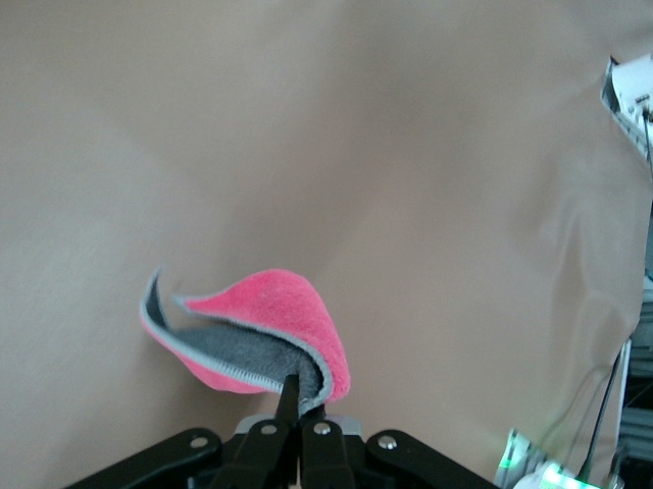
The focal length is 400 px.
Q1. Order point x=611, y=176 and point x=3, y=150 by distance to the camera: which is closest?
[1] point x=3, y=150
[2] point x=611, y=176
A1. 1

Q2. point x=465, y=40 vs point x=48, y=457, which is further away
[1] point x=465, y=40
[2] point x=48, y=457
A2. 1

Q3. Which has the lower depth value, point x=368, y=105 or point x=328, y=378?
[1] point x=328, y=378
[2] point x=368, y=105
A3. 1

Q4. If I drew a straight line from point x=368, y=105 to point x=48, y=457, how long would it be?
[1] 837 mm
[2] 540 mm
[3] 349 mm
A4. 2

